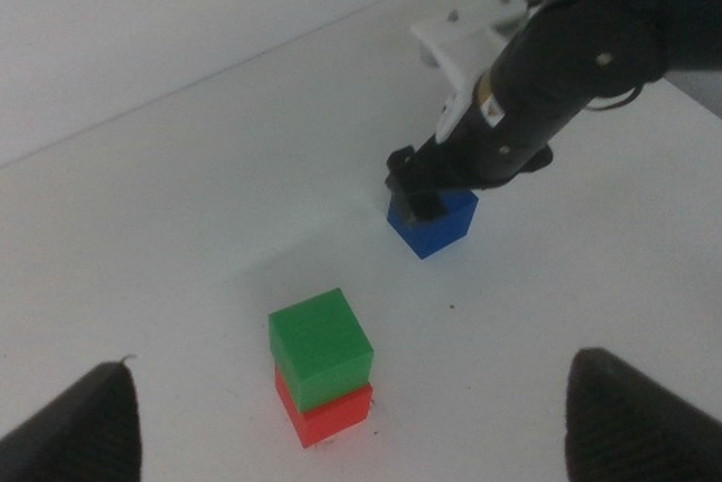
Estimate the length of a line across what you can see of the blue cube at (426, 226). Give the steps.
True size ≈ 6.0 cm
Opposite edges: (398, 232), (470, 219)
Size in the image = √((470 - 398)² + (232 - 219)²) = 73 px
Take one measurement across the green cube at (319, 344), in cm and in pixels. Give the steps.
True size ≈ 6.7 cm
Opposite edges: (301, 303), (342, 396)
Size in the image = √((342 - 301)² + (396 - 303)²) = 102 px
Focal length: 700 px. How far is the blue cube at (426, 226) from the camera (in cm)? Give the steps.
Distance from the camera = focal length × true size / size in the image = 700 × 6.0 / 73 = 57.5 cm
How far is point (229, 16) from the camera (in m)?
0.675
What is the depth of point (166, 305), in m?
0.559
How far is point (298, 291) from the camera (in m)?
0.566
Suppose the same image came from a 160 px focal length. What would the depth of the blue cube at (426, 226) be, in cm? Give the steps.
Distance from the camera = focal length × true size / size in the image = 160 × 6.0 / 73 = 13.2 cm
